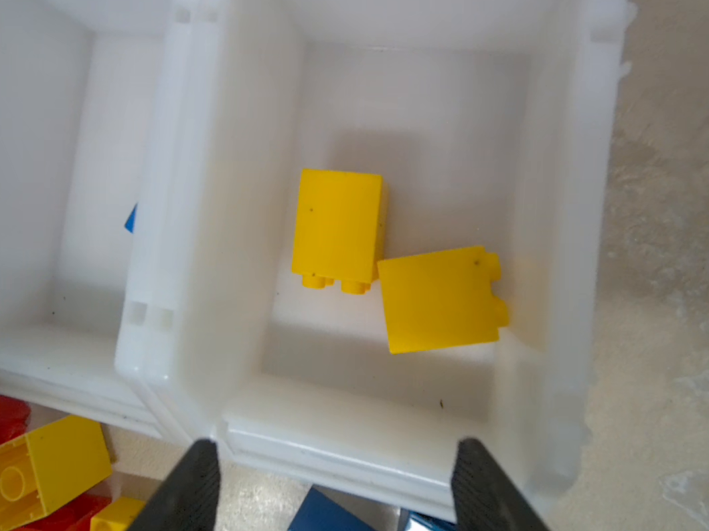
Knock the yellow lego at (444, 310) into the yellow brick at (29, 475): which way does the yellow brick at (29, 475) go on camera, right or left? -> left
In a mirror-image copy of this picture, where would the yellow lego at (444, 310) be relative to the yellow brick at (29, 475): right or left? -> left
